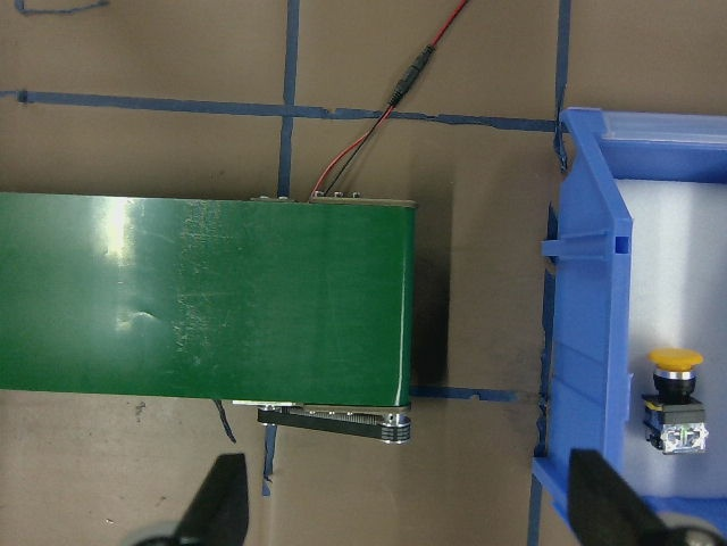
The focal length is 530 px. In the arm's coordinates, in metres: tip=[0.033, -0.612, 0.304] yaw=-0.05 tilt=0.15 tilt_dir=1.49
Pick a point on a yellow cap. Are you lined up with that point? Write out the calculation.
Yellow cap: pixel (667, 358)
Spot straight below the gripper: (381, 362)
Gap right in the image: about 0.220 m
Gap up in the image: about -0.003 m
Image right, in the arm's axes = (cos(yaw), sin(yaw)) = (cos(-0.05), sin(-0.05)) = (0.999, -0.050)
Image up, in the arm's axes = (-sin(yaw), cos(yaw)) = (0.050, 0.999)
Move = gap right * image right + gap up * image up = 0.220 * (0.999, -0.050) + (-0.003) * (0.050, 0.999) = (0.220, -0.014) m
Target = tip + move = (0.033, -0.612) + (0.220, -0.014) = (0.253, -0.626) m
Length of the move = sqrt(0.220^2 + (-0.014)^2) = 0.220 m
Lined up (within 0.02 m)? 0.220 >= 0.02, so no
